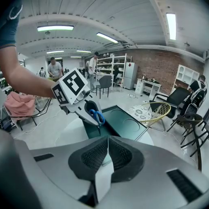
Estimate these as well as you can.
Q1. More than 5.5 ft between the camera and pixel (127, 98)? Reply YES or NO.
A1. YES.

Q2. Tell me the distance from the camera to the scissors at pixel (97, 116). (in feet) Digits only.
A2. 0.7

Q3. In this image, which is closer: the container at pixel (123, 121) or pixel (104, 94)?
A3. container at pixel (123, 121)

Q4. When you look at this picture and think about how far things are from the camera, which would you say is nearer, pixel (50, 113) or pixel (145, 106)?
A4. pixel (50, 113)

